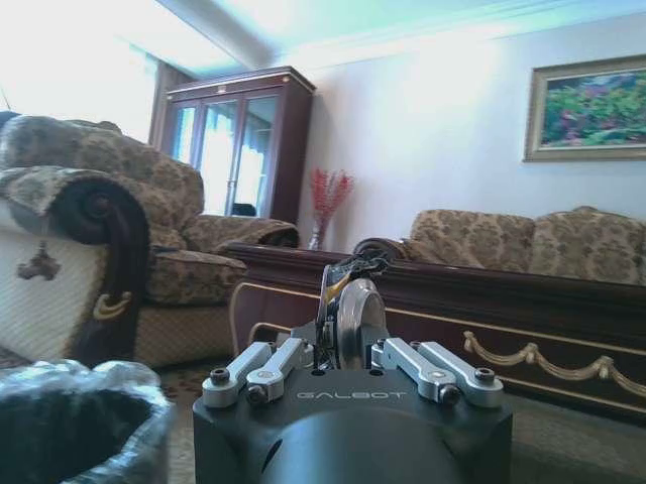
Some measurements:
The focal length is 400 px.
**Question:** whats closer to the camera pixel (x=527, y=256) or pixel (x=62, y=73)
Reply in plain English.
**Answer:** Weighing pixel (x=527, y=256) against pixel (x=62, y=73) for camera distance, the nearer is pixel (x=527, y=256).

**Question:** Give me the range from the camera to pixel (x=548, y=378). Reply in plain English.
**Answer:** Seen from the camera, pixel (x=548, y=378) lies at a depth of 0.69 meters.

**Question:** Need depth of pixel (x=226, y=340) from the camera. Reply in plain English.
**Answer:** The depth of pixel (x=226, y=340) is 1.66 meters.

**Question:** So how far away from us is pixel (x=83, y=88) in this picture? Reply in plain English.
**Answer:** The camera sees pixel (x=83, y=88) at a depth of 3.52 meters.

**Question:** Please compare pixel (x=19, y=122) and pixel (x=73, y=322) and say which is nearer to the camera. Reply in plain English.
**Answer:** Depth-wise, of pixel (x=19, y=122) and pixel (x=73, y=322), the nearer is pixel (x=73, y=322).

**Question:** Say how far pixel (x=527, y=256) is from pixel (x=19, y=122). Reply in plain English.
**Answer:** Pixel (x=527, y=256) and pixel (x=19, y=122) are 2.60 meters apart.

**Question:** How far are pixel (x=226, y=340) and pixel (x=73, y=322) from each other? Reply in plain English.
**Answer:** Between pixel (x=226, y=340) and pixel (x=73, y=322), the distance is 0.63 meters.

